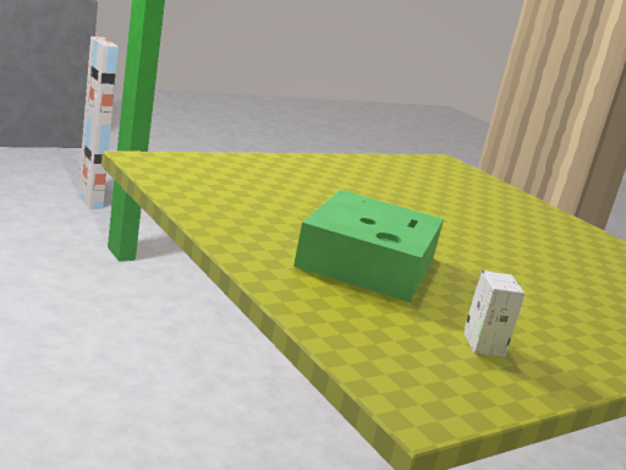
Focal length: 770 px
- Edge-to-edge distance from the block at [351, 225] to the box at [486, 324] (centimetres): 8.4 centimetres
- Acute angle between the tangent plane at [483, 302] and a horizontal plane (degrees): 89 deg
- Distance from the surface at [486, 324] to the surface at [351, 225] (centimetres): 23.5 centimetres
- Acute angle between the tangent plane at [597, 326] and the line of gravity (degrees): 90 deg
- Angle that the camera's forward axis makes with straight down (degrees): 69 deg
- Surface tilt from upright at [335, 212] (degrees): 90 deg
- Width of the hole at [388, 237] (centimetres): 3.5 centimetres
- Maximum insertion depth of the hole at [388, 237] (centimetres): 0.8 centimetres
